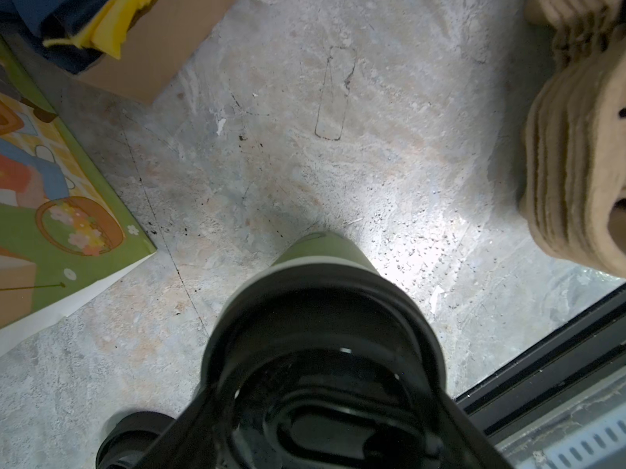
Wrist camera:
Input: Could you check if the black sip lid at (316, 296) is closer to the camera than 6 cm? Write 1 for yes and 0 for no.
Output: 0
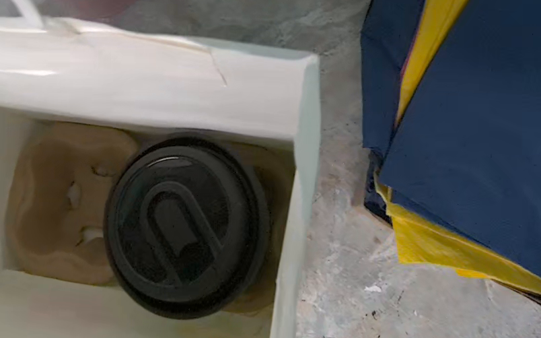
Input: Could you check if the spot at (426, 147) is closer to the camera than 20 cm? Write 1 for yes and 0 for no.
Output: 0
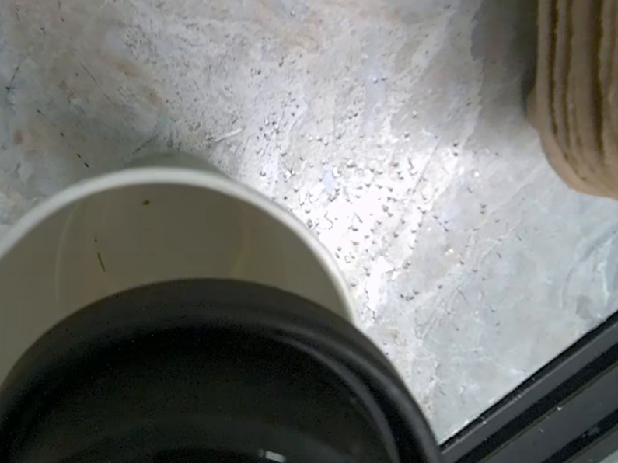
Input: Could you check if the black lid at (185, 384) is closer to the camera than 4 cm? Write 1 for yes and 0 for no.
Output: 0
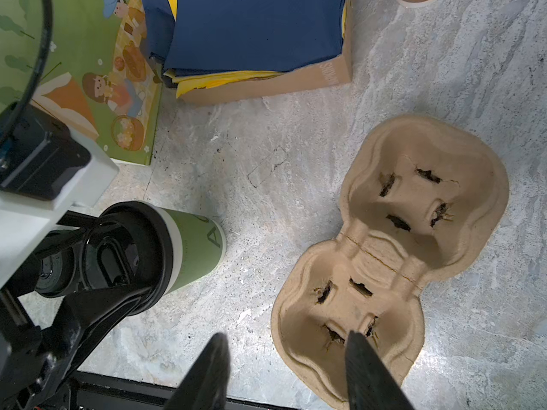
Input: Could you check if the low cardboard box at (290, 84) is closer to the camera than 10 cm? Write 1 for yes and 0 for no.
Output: 0
